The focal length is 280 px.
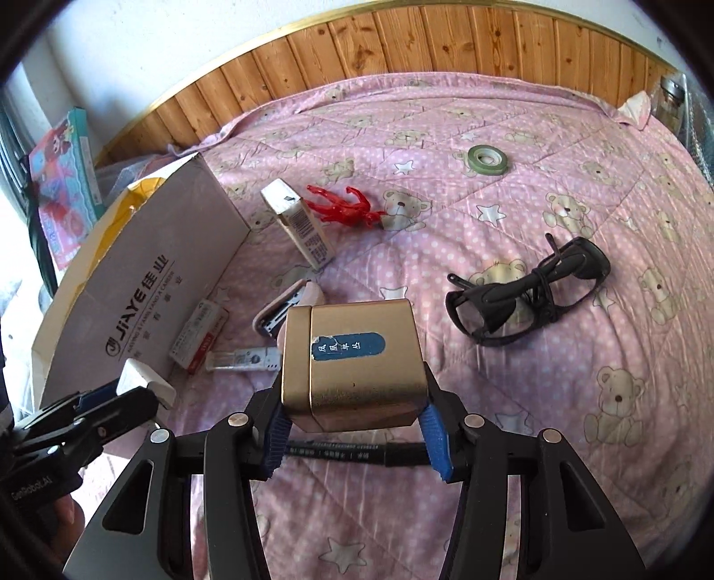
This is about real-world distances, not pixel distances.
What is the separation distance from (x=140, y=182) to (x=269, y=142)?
264 mm

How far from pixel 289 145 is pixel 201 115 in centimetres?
38.4

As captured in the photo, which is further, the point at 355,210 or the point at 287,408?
the point at 355,210

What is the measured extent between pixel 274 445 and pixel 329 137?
0.454 m

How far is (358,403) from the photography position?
0.291ft

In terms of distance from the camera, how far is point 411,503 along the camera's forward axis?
12.7 centimetres

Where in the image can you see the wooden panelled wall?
(401, 40)

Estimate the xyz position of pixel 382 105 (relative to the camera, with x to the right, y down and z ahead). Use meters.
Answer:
(0.055, -0.370, 0.439)

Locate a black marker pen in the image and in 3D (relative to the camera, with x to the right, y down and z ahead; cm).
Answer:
[352, 452], at (-0.1, 9.3, 14.4)

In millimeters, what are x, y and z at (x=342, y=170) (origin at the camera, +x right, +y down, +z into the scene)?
(-15, -163, 332)

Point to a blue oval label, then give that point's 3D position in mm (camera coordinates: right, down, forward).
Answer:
(352, 345), at (0, 18, 98)

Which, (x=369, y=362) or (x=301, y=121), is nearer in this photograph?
(x=369, y=362)

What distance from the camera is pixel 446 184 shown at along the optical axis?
10.52 inches

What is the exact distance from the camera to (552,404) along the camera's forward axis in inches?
5.21

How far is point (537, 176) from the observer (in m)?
0.240

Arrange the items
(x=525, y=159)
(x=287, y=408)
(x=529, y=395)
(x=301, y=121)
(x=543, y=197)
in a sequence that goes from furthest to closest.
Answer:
(x=301, y=121)
(x=525, y=159)
(x=543, y=197)
(x=529, y=395)
(x=287, y=408)

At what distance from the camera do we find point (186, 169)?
21.2cm

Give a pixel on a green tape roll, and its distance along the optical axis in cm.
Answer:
(488,159), 26.5 cm

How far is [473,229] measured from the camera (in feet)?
0.738

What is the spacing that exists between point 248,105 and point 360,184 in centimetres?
48.0

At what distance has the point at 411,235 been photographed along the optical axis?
0.787 feet
